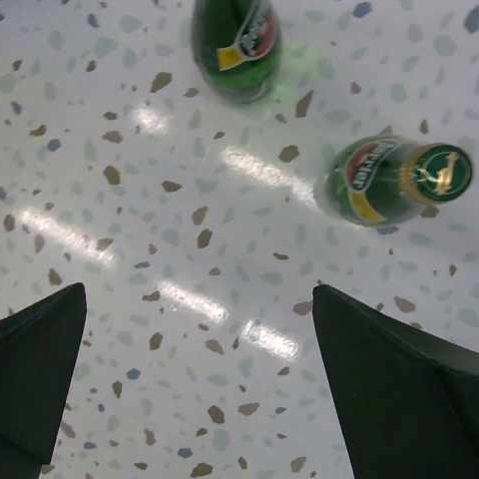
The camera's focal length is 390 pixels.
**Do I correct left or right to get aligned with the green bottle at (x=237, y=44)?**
right

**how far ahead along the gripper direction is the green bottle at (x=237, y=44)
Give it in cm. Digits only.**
16.8

